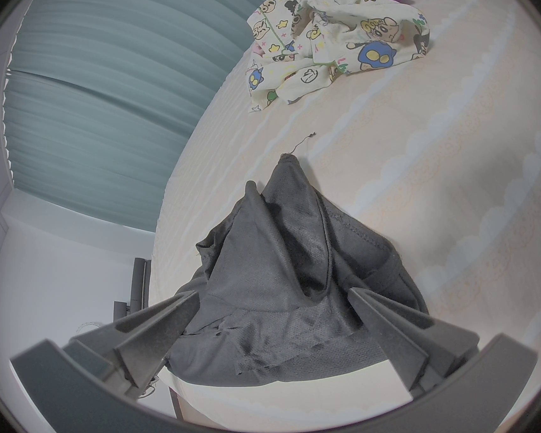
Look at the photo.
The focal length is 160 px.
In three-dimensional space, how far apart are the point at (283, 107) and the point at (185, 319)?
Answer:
It's about 0.287 m.
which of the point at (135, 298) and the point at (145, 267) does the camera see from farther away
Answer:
Farther: the point at (145, 267)
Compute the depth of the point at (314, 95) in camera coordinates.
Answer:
It's roughly 0.186 m from the lens.
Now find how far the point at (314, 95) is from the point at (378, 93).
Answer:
Best guess: 0.091 m.
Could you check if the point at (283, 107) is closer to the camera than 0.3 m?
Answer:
Yep.
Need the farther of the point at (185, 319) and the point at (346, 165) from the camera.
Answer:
The point at (346, 165) is further away.
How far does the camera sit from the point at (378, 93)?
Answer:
About 0.119 m.
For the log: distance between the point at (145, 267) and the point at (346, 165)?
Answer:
I'd say 2.620 m.
